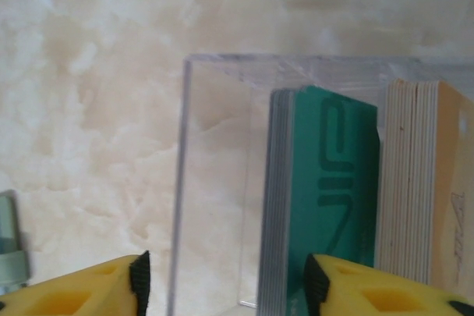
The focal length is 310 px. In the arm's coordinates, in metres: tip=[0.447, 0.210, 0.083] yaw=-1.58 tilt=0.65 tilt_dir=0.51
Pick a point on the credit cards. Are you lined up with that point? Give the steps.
Credit cards: pixel (349, 198)
Where the gripper would land if lowered vertically: (273, 235)
Offset right in the picture ≈ 0.036 m
Offset up in the picture ≈ 0.021 m
Picture right, in the arm's axes = (cos(yaw), sin(yaw)) = (cos(-1.58), sin(-1.58)) = (-0.009, -1.000)
Picture up, in the arm's axes = (-sin(yaw), cos(yaw)) = (1.000, -0.009)
Move = offset right * picture right + offset up * picture up = 0.036 * (-0.009, -1.000) + 0.021 * (1.000, -0.009) = (0.021, -0.036) m
Goal = tip + move = (0.447, 0.210) + (0.021, -0.036) = (0.468, 0.174) m
Length of the move = sqrt(0.021^2 + (-0.036)^2) = 0.042 m
Lined up (within 0.02 m)? 0.042 >= 0.02, so no
